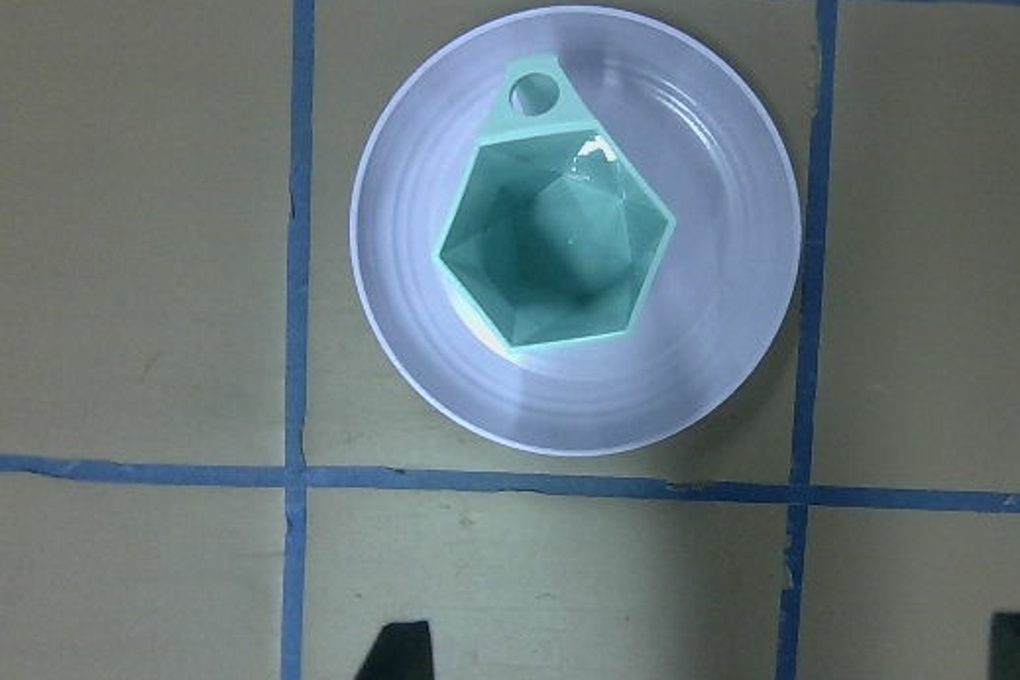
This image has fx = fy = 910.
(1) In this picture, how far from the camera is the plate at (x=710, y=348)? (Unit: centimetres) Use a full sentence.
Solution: The plate at (x=710, y=348) lies at roughly 42.5 cm from the camera.
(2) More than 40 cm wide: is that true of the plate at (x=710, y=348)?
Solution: no
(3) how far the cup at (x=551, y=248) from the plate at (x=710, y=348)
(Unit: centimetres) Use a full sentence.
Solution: The cup at (x=551, y=248) and the plate at (x=710, y=348) sit about 8.8 cm from each other.
